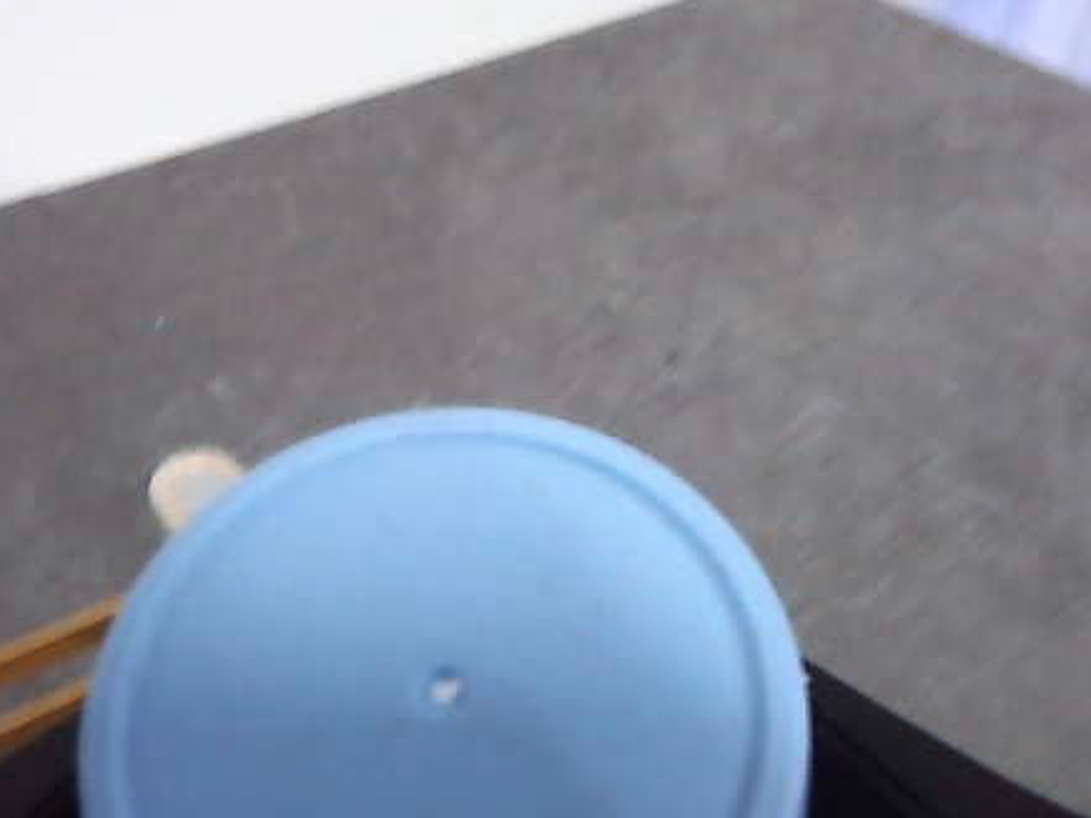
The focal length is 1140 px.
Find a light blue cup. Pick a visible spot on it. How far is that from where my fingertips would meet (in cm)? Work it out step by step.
Where the fingertips would meet: pixel (474, 688), depth ≈ 13.3 cm
Light blue cup: pixel (442, 764), depth ≈ 8.6 cm
Ahead = object depth - fingertip depth = 8.6 - 13.3 = -4.7 cm
Right of the fingertips ≈ -0.2 cm
Down from the fingertips ≈ -0.4 cm
Straight-line distance = √(ahead² + right² + down²) = √((-4.7)² + (-0.2)² + (-0.4)²) = 4.7 cm
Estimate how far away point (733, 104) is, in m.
0.66
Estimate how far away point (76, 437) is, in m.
0.46
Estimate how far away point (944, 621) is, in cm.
38.8
